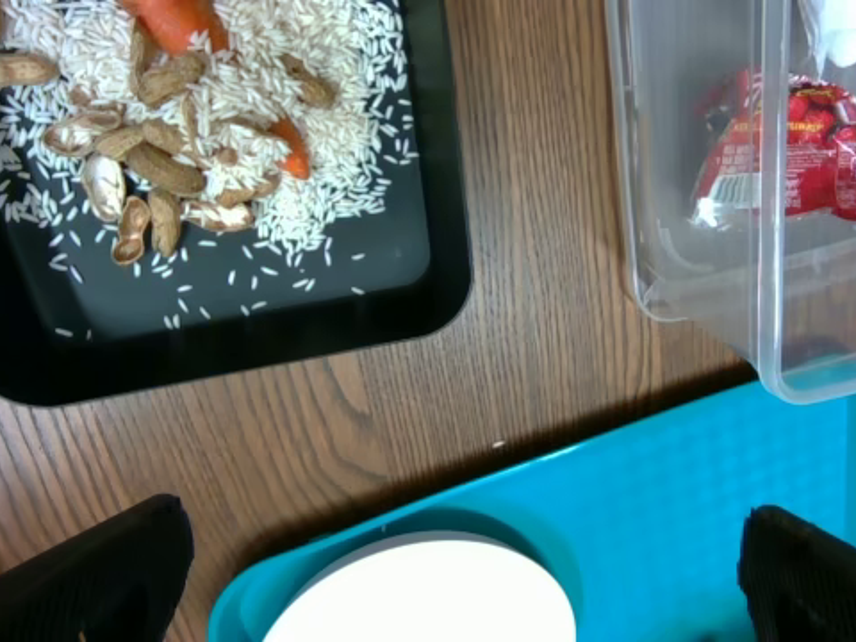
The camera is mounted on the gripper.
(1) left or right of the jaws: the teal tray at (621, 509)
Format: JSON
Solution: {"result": "right"}
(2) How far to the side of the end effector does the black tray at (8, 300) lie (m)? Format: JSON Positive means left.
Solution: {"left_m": 0.181}
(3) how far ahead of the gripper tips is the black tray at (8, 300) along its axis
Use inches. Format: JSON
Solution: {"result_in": 5.3}
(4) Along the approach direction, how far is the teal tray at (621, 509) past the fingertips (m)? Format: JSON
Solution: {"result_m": 0.192}
